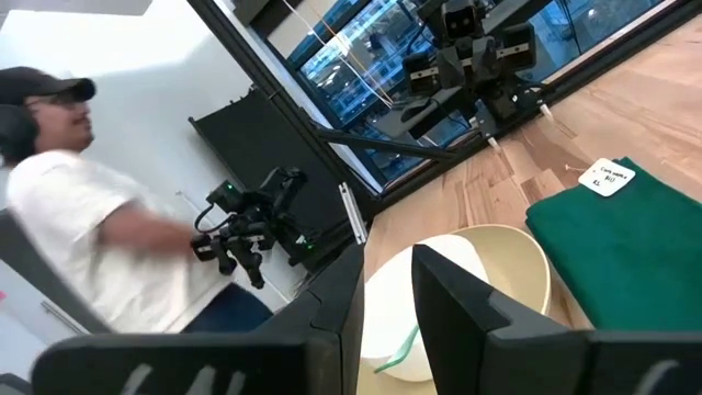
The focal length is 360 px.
remaining end effector advance to the white tag	10.6 in
side offset from the gripper to the white tag	10.1 in right
